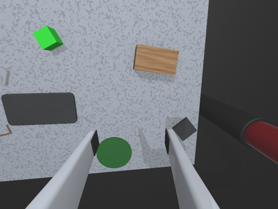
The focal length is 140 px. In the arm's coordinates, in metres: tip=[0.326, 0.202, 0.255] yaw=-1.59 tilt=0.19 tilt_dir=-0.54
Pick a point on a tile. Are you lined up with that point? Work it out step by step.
Tile: at (184, 129)
Where the gripper would land: (128, 92)
Error right in the picture ≈ 0.140 m
Error up in the picture ≈ -0.099 m
Picture right, in the arm's axes = (cos(yaw), sin(yaw)) = (cos(-1.59), sin(-1.59)) = (-0.019, -1.000)
Picture up, in the arm's axes = (-sin(yaw), cos(yaw)) = (1.000, -0.019)
Move = error right * picture right + error up * picture up = 0.140 * (-0.019, -1.000) + (-0.099) * (1.000, -0.019) = (-0.102, -0.138) m
New position = tip + move = (0.326, 0.202) + (-0.102, -0.138) = (0.224, 0.064) m
Distance to move = sqrt((-0.102)^2 + (-0.138)^2) = 0.172 m
Lined up (within 0.02 m)? 0.172 >= 0.02, so no
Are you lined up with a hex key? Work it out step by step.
Hex key: at (8, 133)
Where the gripper would land: (128, 92)
Error right in the picture ≈ -0.287 m
Error up in the picture ≈ -0.086 m
Picture right, in the arm's axes = (cos(yaw), sin(yaw)) = (cos(-1.59), sin(-1.59)) = (-0.019, -1.000)
Picture up, in the arm's axes = (-sin(yaw), cos(yaw)) = (1.000, -0.019)
Move = error right * picture right + error up * picture up = -0.287 * (-0.019, -1.000) + (-0.086) * (1.000, -0.019) = (-0.081, 0.289) m
New position = tip + move = (0.326, 0.202) + (-0.081, 0.289) = (0.245, 0.491) m
Distance to move = sqrt((-0.081)^2 + 0.289^2) = 0.300 m
Lined up (within 0.02 m)? 0.300 >= 0.02, so no
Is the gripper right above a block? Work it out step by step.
Block: at (155, 59)
Where the gripper would land: (128, 92)
Error right in the picture ≈ 0.054 m
Error up in the picture ≈ 0.072 m
Picture right, in the arm's axes = (cos(yaw), sin(yaw)) = (cos(-1.59), sin(-1.59)) = (-0.019, -1.000)
Picture up, in the arm's axes = (-sin(yaw), cos(yaw)) = (1.000, -0.019)
Move = error right * picture right + error up * picture up = 0.054 * (-0.019, -1.000) + 0.072 * (1.000, -0.019) = (0.071, -0.055) m
New position = tip + move = (0.326, 0.202) + (0.071, -0.055) = (0.397, 0.147) m
Distance to move = sqrt(0.071^2 + (-0.055)^2) = 0.090 m
Lined up (within 0.02 m)? 0.090 >= 0.02, so no
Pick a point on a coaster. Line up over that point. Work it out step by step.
Coaster: at (113, 152)
Where the gripper would land: (128, 92)
Error right in the picture ≈ -0.045 m
Error up in the picture ≈ -0.158 m
Picture right, in the arm's axes = (cos(yaw), sin(yaw)) = (cos(-1.59), sin(-1.59)) = (-0.019, -1.000)
Picture up, in the arm's axes = (-sin(yaw), cos(yaw)) = (1.000, -0.019)
Move = error right * picture right + error up * picture up = -0.045 * (-0.019, -1.000) + (-0.158) * (1.000, -0.019) = (-0.157, 0.048) m
New position = tip + move = (0.326, 0.202) + (-0.157, 0.048) = (0.169, 0.250) m
Distance to move = sqrt((-0.157)^2 + 0.048^2) = 0.164 m
Lined up before moving (within 0.02 m)? 0.164 >= 0.02, so no
